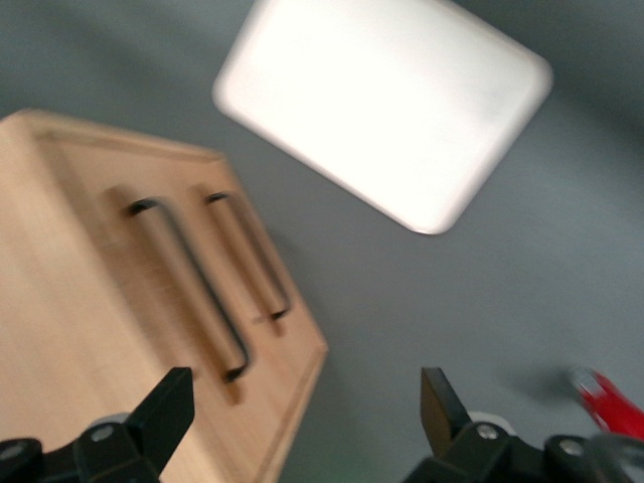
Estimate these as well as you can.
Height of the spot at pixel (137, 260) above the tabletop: 12.2 inches
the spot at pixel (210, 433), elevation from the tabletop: 13.2 inches
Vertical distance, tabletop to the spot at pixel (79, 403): 13.8 inches
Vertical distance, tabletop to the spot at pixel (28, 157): 13.8 inches
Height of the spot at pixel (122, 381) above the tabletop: 13.8 inches
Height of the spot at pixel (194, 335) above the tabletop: 11.7 inches
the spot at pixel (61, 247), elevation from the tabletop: 13.8 inches
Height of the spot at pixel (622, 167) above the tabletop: 0.0 inches
